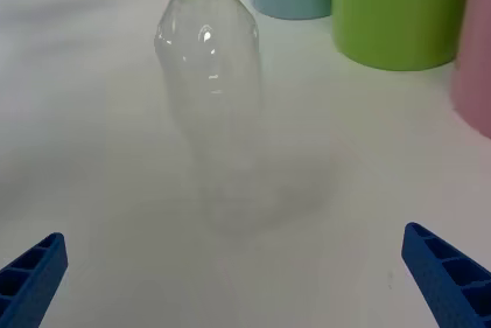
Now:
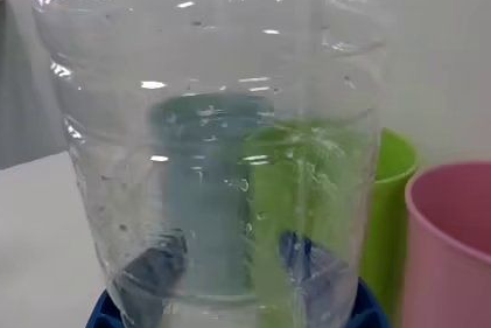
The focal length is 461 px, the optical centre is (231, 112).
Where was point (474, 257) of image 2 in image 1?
out of view
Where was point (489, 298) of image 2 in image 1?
out of view
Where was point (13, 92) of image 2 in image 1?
out of view
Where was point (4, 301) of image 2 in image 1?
[112, 19]
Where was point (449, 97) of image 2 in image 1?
out of view
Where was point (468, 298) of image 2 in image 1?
out of view
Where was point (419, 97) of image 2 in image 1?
out of view
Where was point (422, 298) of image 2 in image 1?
out of view
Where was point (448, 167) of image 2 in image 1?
out of view
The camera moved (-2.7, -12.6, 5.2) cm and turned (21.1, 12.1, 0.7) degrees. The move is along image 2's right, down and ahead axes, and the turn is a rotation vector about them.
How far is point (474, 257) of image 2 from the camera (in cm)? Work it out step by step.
Same point in image 1: out of view, so can't triangulate
Estimated depth ≈ 28.2 cm
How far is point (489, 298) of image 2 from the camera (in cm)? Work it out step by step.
Same point in image 1: out of view, so can't triangulate
Estimated depth ≈ 28.4 cm
